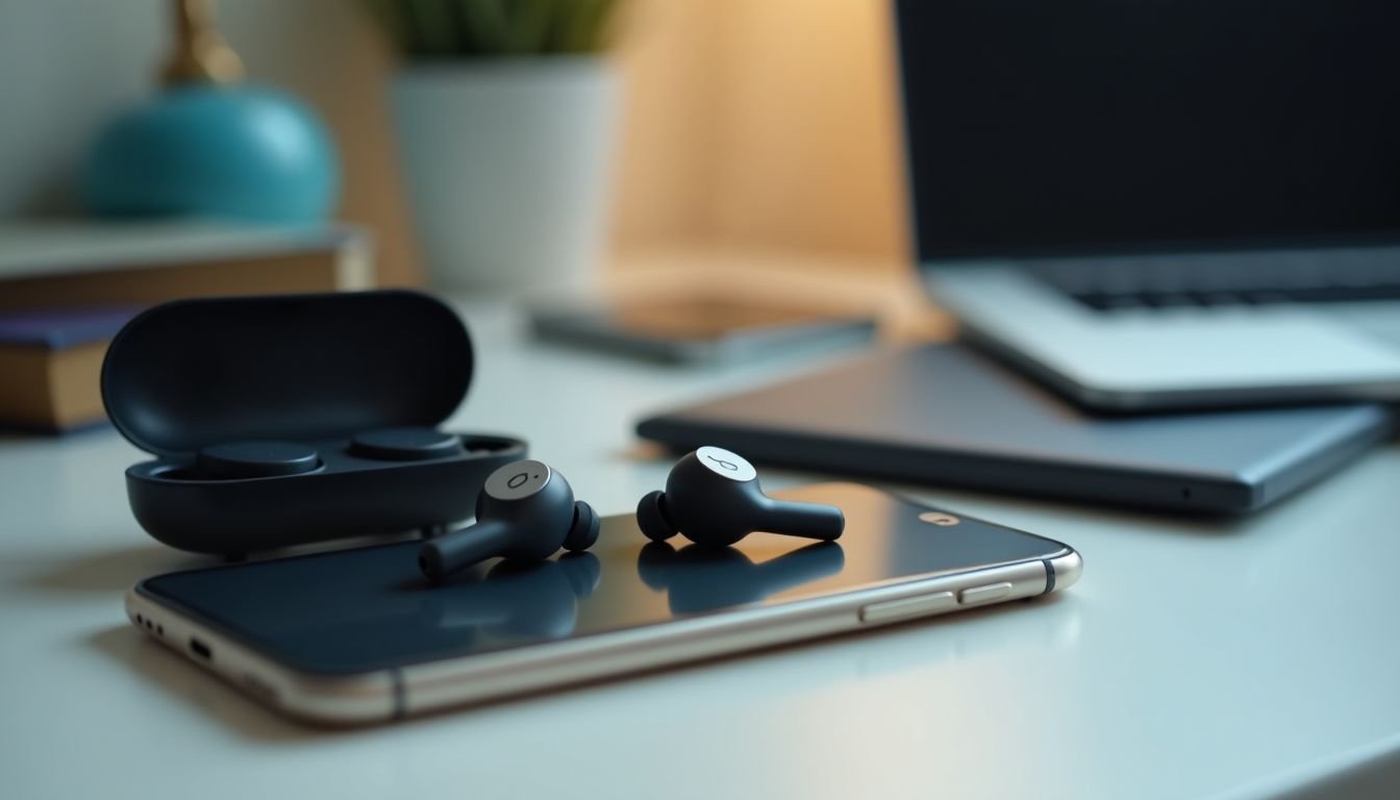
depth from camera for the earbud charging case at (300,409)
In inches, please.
16.7 inches
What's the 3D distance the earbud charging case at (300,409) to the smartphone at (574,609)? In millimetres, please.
101 millimetres
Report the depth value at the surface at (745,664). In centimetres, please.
35.1 centimetres
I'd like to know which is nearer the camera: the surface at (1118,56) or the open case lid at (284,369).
the open case lid at (284,369)
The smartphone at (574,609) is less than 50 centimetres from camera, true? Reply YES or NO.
YES
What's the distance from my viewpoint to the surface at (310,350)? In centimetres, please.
42.4 centimetres
